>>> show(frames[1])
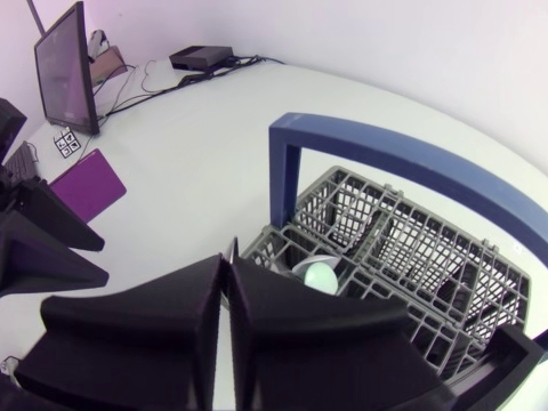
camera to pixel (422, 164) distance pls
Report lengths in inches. Approximately 3.1 inches.
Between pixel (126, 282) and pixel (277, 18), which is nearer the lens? Pixel (126, 282) sits closer.
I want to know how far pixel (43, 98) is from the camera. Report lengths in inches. Depth: 28.4 inches.
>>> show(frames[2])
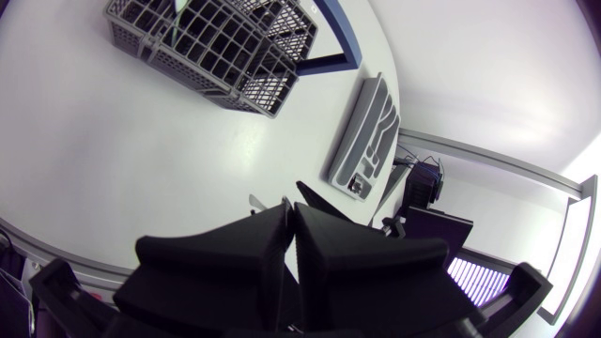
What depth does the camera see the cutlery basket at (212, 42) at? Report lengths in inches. The depth is 6.5 inches.
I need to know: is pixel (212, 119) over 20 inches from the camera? Nope
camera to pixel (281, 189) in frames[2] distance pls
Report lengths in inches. Roughly 17.7 inches.
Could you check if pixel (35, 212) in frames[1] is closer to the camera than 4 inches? Nope
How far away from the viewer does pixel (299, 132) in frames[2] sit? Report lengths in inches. It's roughly 17.8 inches from the lens.
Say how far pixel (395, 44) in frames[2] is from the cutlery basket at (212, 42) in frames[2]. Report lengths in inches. About 31.5 inches.
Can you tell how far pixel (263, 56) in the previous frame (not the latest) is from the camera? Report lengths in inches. About 29.4 inches from the camera.
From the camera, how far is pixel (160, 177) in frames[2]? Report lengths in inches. Maybe 10.5 inches.
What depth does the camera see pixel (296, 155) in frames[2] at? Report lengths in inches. The depth is 18.2 inches.
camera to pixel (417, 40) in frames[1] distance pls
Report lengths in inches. Estimated at 16.3 inches.
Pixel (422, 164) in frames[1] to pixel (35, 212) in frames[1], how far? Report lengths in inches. I get 9.9 inches.
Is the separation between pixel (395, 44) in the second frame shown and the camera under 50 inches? Yep
